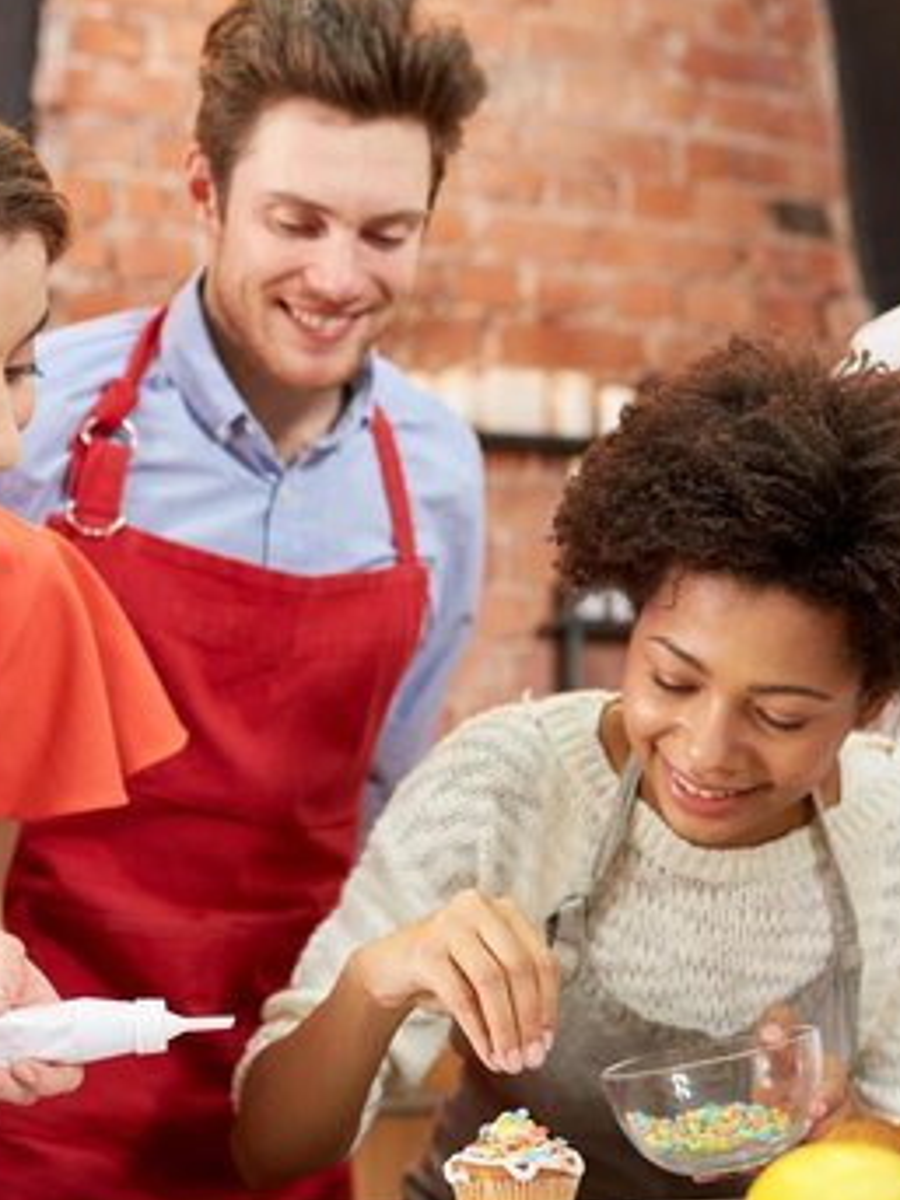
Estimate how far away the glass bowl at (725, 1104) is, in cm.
164.5
